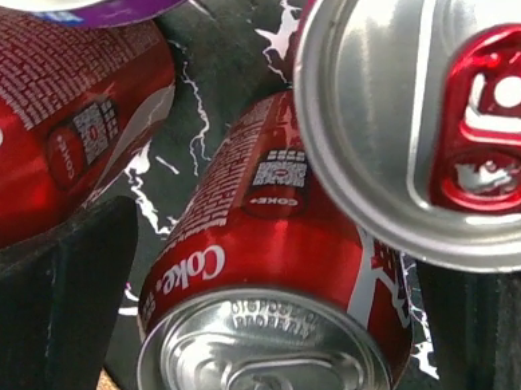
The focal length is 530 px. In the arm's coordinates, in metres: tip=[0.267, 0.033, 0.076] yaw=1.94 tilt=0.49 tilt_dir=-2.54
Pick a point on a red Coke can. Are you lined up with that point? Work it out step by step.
Red Coke can: at (277, 345)
Where the gripper would land: (275, 206)
Error right in the picture ≈ 0.009 m
Error up in the picture ≈ 0.001 m
Picture right, in the arm's axes = (cos(yaw), sin(yaw)) = (cos(1.94), sin(1.94)) = (-0.361, 0.933)
Picture up, in the arm's axes = (-sin(yaw), cos(yaw)) = (-0.933, -0.361)
Move = error right × picture right + error up × picture up = 0.009 × (-0.361, 0.933) + 0.001 × (-0.933, -0.361) = (-0.004, 0.008) m
Goal = tip + move = (0.267, 0.033) + (-0.004, 0.008) = (0.263, 0.041) m
Distance to move = √((-0.004)² + 0.008²) = 0.009 m
Lined up (within 0.02 m)? 0.009 < 0.02, so yes
